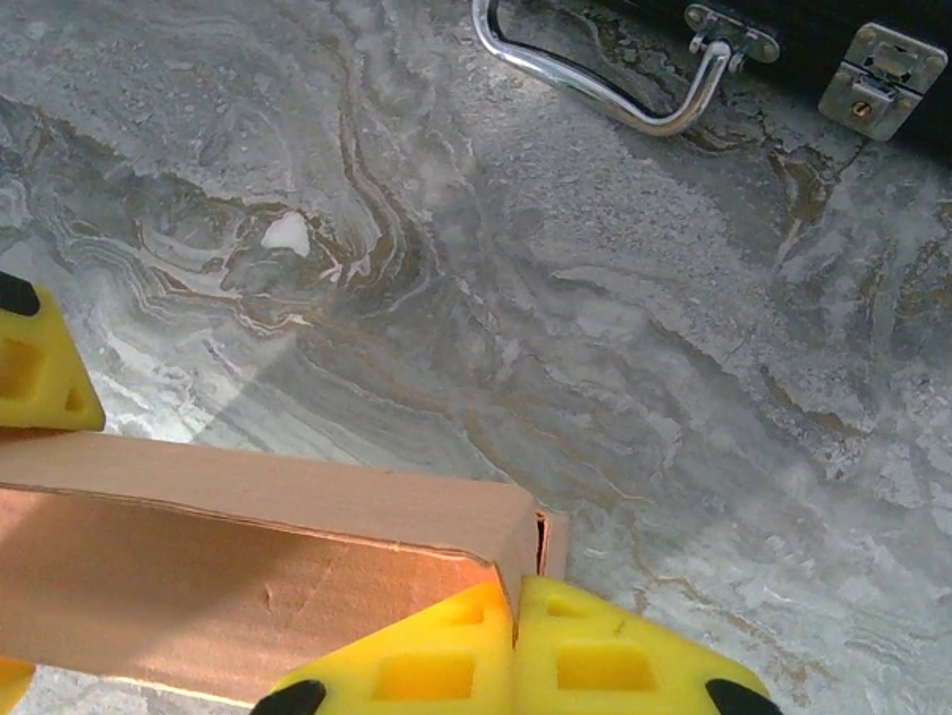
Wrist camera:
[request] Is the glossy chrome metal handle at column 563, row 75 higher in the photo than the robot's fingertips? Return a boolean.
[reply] True.
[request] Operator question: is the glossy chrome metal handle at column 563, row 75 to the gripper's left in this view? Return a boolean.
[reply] False
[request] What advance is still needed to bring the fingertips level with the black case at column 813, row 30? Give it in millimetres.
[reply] The black case at column 813, row 30 is 152 mm ahead.
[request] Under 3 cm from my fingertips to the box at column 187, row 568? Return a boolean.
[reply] False
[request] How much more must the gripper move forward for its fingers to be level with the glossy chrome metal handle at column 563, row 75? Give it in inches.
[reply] I'd say 7.7 in.
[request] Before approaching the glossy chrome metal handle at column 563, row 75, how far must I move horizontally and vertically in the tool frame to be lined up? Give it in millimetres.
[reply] Go 21 mm to the right and 77 mm up.
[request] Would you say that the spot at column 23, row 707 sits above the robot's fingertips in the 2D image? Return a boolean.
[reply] False.
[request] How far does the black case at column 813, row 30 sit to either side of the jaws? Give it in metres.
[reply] My estimate is 0.096 m to the right.
